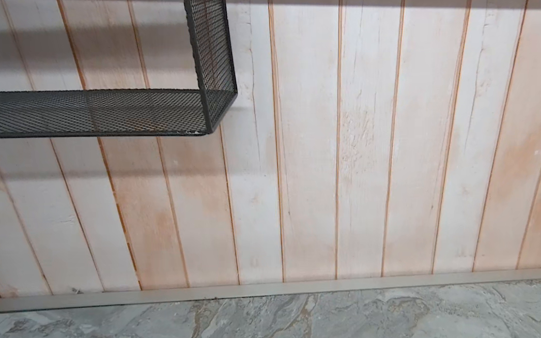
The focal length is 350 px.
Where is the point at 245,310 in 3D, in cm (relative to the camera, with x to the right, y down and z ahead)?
(-2.6, 16.5, 44.5)

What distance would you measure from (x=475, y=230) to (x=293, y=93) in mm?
302

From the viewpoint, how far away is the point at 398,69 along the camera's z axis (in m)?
0.37

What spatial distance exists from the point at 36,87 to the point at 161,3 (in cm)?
16.2

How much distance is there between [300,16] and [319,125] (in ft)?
0.37

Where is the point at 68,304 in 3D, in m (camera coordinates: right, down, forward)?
(-0.256, 0.167, 0.519)

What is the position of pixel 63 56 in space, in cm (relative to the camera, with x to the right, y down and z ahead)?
(-20.6, -10.9, 41.1)

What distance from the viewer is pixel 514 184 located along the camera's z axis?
0.40 metres

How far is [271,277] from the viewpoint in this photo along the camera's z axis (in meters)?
0.50

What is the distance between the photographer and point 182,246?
0.49 m

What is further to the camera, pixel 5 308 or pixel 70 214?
pixel 5 308

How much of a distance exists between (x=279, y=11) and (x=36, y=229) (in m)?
0.40

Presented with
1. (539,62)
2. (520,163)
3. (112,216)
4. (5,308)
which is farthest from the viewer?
(5,308)

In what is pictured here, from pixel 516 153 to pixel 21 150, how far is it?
0.59m

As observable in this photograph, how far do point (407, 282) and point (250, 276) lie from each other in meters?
0.22

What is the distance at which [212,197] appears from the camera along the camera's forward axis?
18.12 inches

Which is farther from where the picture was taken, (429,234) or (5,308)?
(5,308)

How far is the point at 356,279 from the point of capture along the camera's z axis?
0.47 m

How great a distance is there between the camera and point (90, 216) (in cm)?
48.9

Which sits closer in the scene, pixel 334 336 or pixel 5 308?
pixel 334 336

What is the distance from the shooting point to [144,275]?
521 millimetres

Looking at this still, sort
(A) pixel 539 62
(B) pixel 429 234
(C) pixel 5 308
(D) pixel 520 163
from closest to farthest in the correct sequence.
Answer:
(A) pixel 539 62, (D) pixel 520 163, (B) pixel 429 234, (C) pixel 5 308

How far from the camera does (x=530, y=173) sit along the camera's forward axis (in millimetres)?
392
